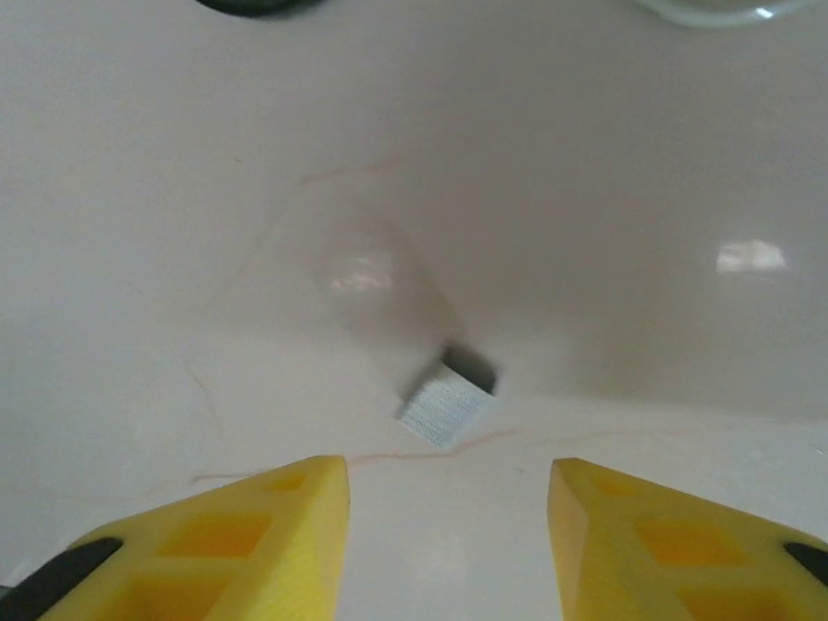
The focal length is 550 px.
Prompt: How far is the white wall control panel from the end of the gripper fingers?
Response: I don't see any white wall control panel in this image.

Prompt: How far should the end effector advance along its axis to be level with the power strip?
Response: I can't tell, because I don't see any power strip.

